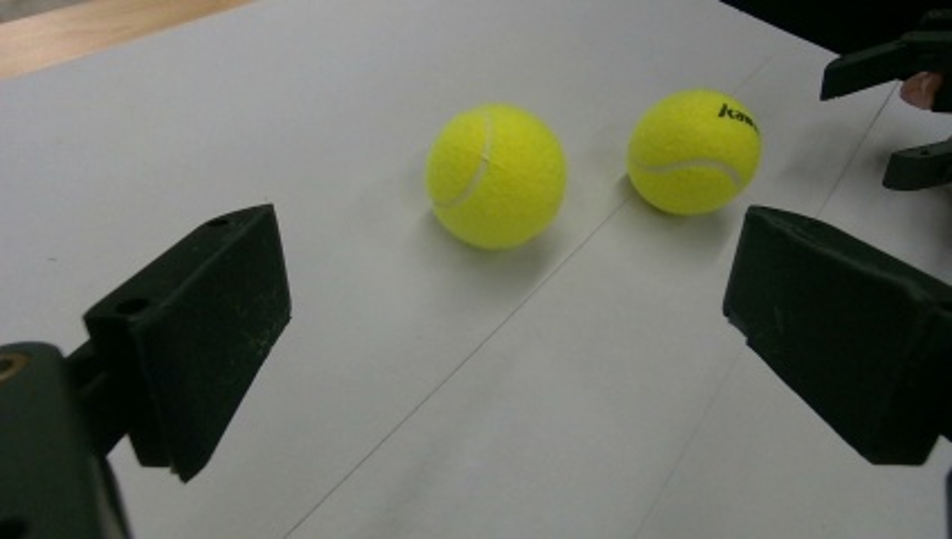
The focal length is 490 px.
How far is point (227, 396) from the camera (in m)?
0.075
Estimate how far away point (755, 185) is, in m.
0.311
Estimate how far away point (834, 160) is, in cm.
34.0
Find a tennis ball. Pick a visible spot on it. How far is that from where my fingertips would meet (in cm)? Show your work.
Where the fingertips would meet: pixel (497, 248), depth ≈ 10.8 cm
Tennis ball: pixel (497, 160), depth ≈ 20.1 cm
Forward = object depth - fingertip depth = 20.1 - 10.8 = 9.3 cm
Right of the fingertips ≈ 0.4 cm
Down from the fingertips ≈ -4.0 cm
Total distance = sqrt(forward^2 + right^2 + down^2) = sqrt(9.3^2 + 0.4^2 + (-4.0)^2) = 10.1 cm
